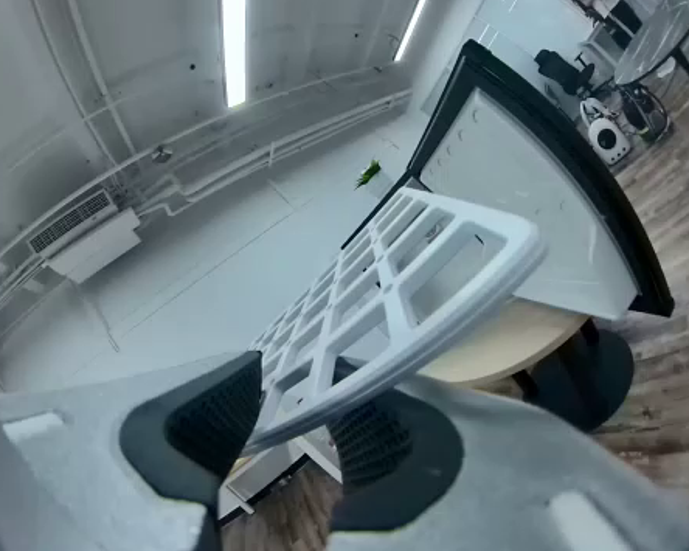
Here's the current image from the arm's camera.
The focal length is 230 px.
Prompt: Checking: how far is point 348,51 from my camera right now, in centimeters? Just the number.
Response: 315.7

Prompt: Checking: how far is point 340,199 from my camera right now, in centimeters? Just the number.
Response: 323.2

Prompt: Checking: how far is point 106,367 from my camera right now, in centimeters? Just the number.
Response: 164.3

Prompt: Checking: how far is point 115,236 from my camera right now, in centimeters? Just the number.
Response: 164.3

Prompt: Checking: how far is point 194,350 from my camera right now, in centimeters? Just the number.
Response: 206.7

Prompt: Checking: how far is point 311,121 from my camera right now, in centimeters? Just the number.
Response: 307.2

